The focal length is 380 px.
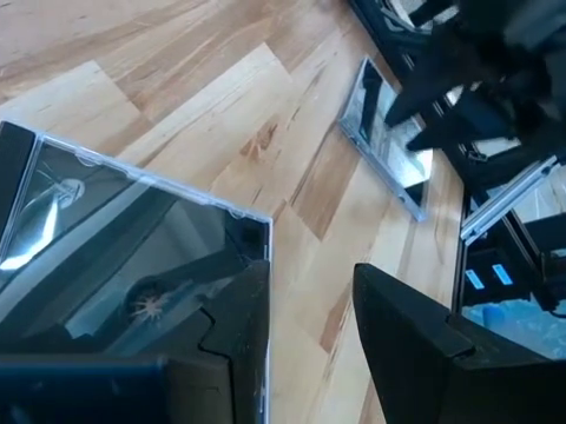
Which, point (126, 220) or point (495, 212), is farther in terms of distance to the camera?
point (495, 212)

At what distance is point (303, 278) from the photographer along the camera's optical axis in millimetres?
265

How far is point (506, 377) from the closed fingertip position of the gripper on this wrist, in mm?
65

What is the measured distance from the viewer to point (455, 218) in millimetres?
500

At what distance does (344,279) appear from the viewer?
0.299 metres

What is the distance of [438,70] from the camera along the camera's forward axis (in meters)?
0.268

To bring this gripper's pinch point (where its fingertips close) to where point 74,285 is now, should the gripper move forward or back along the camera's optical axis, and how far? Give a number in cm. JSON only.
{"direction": "forward", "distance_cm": 5.1}

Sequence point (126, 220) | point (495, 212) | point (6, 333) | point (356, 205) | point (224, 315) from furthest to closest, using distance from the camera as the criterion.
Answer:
1. point (495, 212)
2. point (356, 205)
3. point (126, 220)
4. point (6, 333)
5. point (224, 315)

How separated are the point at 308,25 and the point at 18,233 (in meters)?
0.335

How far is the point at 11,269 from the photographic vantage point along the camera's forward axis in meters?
0.146

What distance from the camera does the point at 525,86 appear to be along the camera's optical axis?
0.260 metres

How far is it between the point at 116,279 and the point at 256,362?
11.6 centimetres

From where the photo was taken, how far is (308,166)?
12.26 inches

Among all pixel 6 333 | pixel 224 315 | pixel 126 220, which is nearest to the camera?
pixel 224 315

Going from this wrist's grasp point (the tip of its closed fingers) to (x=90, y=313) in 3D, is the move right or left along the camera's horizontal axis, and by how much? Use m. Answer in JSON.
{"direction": "left", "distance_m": 0.092}

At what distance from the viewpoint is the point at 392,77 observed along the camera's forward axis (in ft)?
1.599

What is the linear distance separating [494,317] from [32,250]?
0.726 meters

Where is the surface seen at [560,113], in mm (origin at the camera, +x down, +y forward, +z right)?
(-62, 236, 174)

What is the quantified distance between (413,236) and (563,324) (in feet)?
1.318

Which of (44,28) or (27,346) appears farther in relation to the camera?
(44,28)

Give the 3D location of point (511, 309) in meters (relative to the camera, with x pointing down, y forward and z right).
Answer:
(0.170, 0.658, 0.398)

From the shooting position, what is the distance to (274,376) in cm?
22.1

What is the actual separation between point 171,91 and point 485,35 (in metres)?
0.210

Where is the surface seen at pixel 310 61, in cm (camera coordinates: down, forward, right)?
(-14.4, 36.6, 2.7)

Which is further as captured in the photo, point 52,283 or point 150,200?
point 150,200

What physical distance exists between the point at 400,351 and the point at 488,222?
0.492 meters

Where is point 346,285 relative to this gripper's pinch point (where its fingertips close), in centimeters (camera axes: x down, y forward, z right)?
(3.7, 18.8, 3.9)
